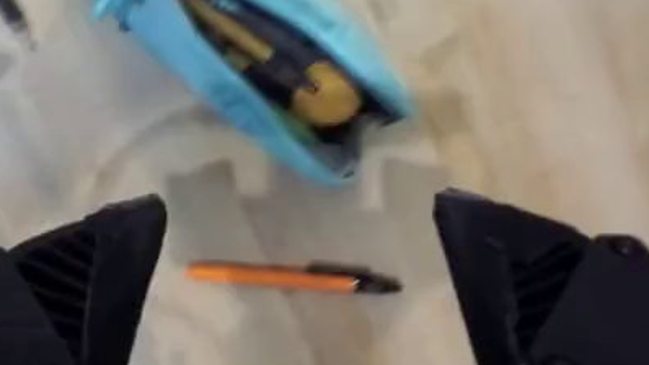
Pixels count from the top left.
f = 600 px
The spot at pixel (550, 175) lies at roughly 42 cm from the camera.
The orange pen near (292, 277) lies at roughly 40 cm from the camera.
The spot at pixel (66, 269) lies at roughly 17 cm from the camera.
